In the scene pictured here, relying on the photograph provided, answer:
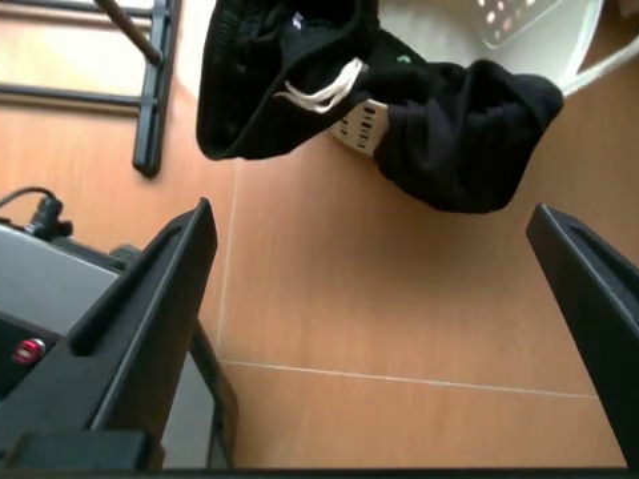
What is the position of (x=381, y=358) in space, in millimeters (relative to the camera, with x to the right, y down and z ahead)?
(107, 204, 736)

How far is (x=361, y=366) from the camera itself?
2.417 feet

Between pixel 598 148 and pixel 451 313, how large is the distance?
15.82 inches

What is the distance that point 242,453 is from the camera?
0.733 metres

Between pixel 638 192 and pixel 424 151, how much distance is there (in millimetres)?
553

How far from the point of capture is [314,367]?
29.14 inches

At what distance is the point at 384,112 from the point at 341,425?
0.529 meters

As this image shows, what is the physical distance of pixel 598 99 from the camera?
2.487 ft

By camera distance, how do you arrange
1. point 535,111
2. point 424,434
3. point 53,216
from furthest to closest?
point 424,434 > point 53,216 > point 535,111

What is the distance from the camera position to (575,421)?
71.3cm

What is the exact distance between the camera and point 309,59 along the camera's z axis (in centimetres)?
40.3

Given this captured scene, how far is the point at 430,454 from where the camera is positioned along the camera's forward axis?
2.358 feet

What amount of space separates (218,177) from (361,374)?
0.422 meters

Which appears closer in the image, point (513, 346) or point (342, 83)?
point (342, 83)

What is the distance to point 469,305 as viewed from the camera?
0.738m

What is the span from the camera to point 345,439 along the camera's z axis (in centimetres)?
72.8

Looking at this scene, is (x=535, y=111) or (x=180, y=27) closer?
(x=535, y=111)

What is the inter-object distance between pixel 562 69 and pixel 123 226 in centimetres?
71.4

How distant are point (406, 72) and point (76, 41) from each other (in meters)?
0.664

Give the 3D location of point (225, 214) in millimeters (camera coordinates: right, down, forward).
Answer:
(-163, -43, 766)

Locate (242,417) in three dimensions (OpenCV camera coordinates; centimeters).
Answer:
(-12.9, 30.2, 73.8)

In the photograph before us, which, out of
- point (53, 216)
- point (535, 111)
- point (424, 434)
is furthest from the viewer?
point (424, 434)

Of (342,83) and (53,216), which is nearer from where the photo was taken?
(342,83)
